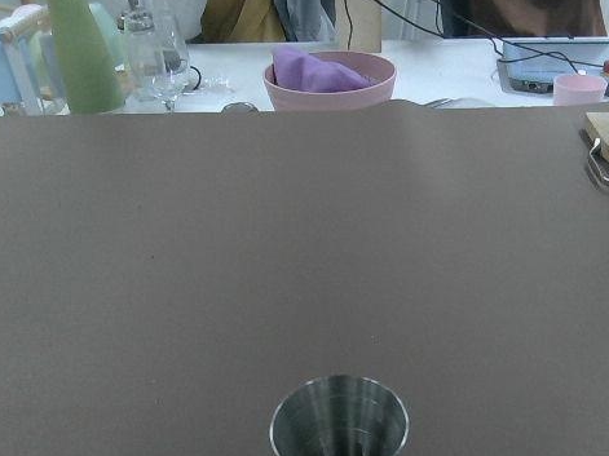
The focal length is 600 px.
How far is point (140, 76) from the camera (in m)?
0.859
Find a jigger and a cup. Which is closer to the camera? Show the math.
Jigger: at (339, 429), depth ≈ 23.2 cm
Cup: at (576, 89), depth ≈ 84.9 cm
Depths: 23.2 < 84.9
Closer to the camera: jigger
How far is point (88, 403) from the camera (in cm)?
36.9
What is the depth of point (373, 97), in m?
0.819
